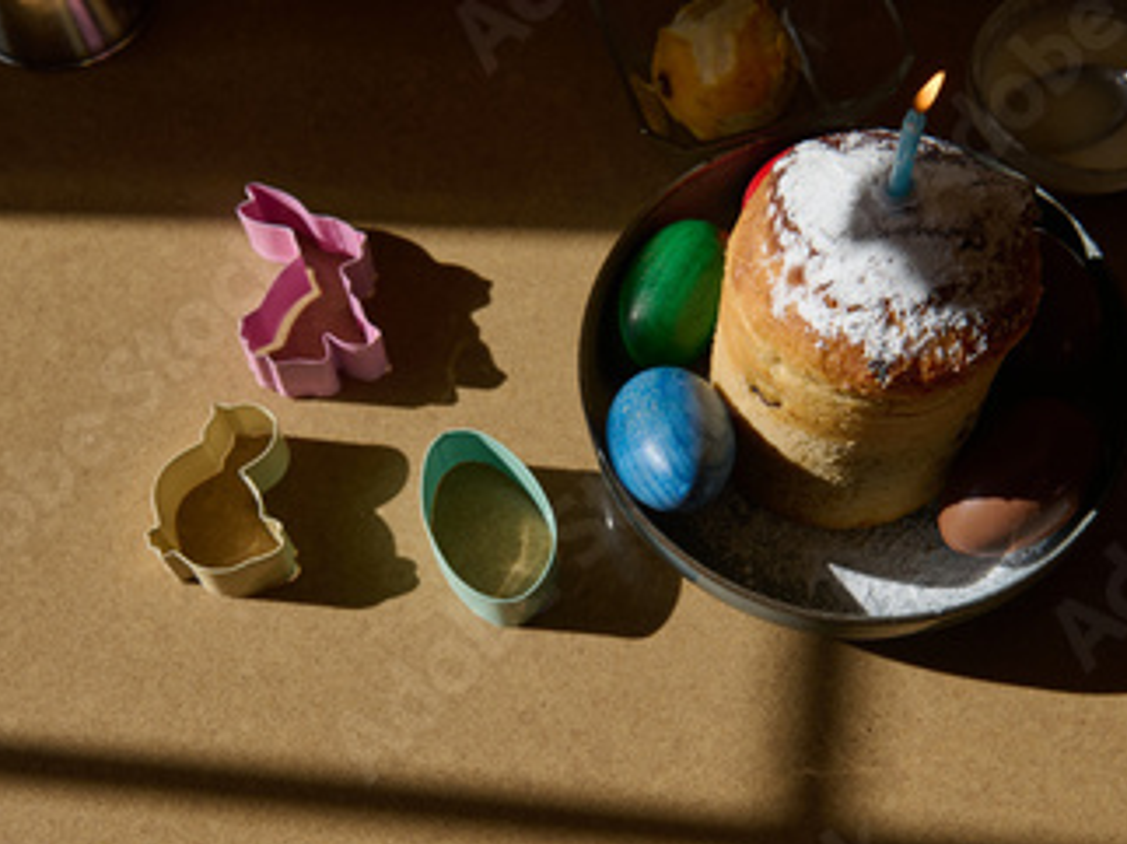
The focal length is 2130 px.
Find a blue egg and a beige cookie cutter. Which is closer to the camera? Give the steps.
Blue egg: at (670, 439), depth: about 67.4 cm
Beige cookie cutter: at (225, 506), depth: about 75.3 cm
Depths: 67.4 < 75.3
Closer to the camera: blue egg
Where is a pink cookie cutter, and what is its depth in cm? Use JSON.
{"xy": [309, 299], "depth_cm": 78.1}
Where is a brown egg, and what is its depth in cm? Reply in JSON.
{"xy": [1020, 478], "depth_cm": 68.0}
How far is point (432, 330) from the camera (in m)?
0.776
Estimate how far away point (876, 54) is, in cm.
80.1
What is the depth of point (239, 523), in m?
0.749
